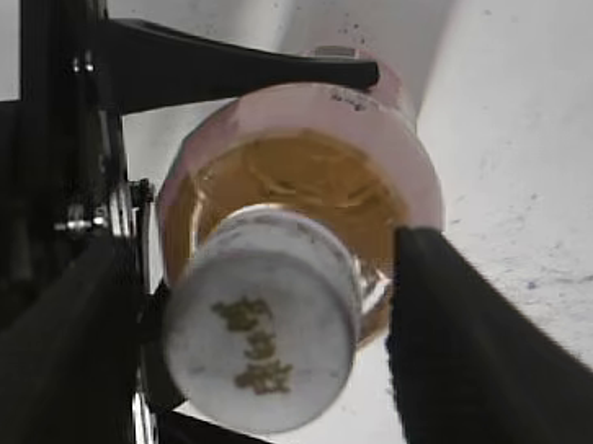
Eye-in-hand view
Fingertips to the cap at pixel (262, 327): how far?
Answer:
Approximately 0.007 m.
